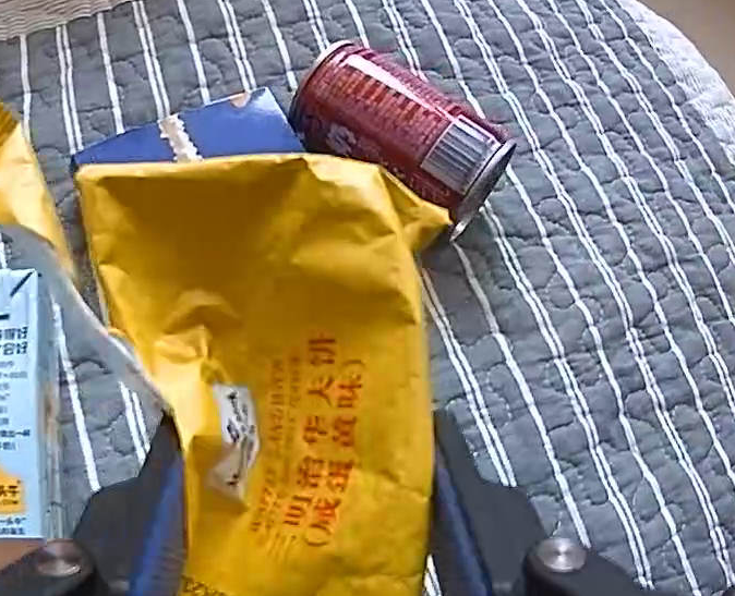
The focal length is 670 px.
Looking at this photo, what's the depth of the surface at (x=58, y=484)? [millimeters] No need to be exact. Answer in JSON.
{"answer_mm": 204}
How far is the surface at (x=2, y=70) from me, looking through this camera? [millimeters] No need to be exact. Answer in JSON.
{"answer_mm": 287}
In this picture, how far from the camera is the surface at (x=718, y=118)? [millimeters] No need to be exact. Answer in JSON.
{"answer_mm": 358}
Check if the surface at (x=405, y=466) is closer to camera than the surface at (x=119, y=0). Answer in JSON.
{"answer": true}
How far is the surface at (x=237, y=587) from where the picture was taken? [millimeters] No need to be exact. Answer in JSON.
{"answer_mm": 104}
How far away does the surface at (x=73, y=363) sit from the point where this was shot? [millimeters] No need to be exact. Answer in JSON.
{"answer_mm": 244}
